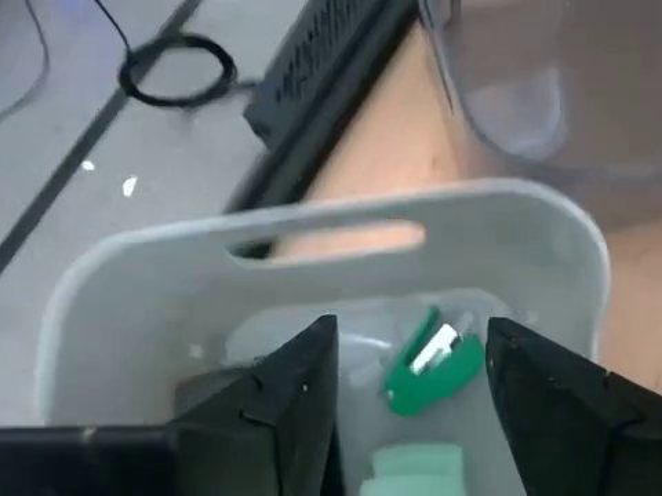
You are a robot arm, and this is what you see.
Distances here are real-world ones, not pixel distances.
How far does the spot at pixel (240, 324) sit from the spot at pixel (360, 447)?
about 7.0 cm
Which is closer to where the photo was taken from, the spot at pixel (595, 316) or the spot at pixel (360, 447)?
the spot at pixel (595, 316)
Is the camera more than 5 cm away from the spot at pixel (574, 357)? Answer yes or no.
yes
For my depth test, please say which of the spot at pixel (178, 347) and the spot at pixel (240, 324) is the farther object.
the spot at pixel (240, 324)
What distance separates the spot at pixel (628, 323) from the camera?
about 15.7 cm
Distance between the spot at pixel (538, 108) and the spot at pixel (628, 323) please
about 9.8 cm
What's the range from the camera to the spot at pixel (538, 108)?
about 19.0 cm
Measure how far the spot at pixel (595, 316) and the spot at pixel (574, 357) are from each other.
about 2.9 cm
